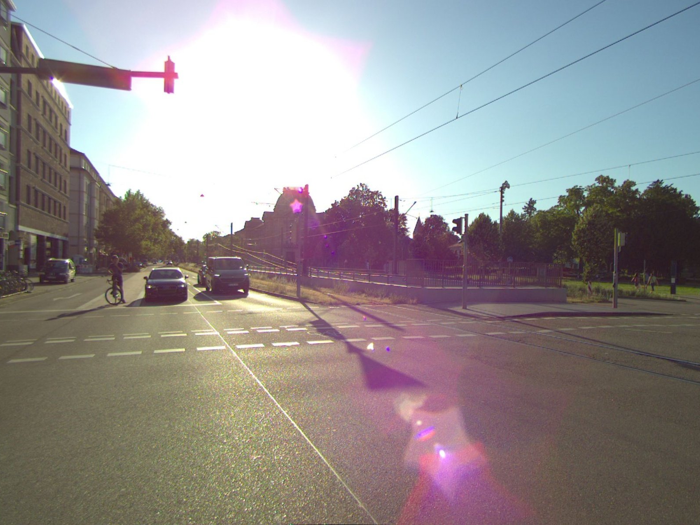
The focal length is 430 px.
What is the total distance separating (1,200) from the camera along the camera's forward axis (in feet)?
108

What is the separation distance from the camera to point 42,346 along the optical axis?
7.78 m

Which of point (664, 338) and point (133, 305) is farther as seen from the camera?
point (133, 305)

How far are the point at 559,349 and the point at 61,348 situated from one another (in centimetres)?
901

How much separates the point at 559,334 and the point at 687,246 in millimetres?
70730

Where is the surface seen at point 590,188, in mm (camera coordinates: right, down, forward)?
(43402, -12899, 78940)

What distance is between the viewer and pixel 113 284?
17390mm

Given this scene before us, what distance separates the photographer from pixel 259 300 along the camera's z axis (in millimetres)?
17471

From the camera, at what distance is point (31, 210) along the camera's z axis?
1592 inches

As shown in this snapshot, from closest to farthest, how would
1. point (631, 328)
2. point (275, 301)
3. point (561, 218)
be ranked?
1. point (631, 328)
2. point (275, 301)
3. point (561, 218)

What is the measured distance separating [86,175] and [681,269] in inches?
3823

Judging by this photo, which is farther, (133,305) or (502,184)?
(502,184)

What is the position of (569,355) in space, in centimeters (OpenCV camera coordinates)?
(389, 158, 771)

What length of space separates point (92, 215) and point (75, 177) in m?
8.35

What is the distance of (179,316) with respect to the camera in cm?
1225

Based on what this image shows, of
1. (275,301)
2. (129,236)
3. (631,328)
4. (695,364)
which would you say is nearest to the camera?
(695,364)

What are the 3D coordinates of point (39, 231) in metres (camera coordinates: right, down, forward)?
(-31.53, -3.05, 43.02)

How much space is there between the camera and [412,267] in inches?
739

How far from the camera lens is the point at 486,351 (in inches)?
311

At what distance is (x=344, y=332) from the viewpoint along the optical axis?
31.1ft

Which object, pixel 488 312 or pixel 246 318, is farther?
pixel 488 312

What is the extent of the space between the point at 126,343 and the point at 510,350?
7195mm

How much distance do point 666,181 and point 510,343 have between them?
77.3 metres
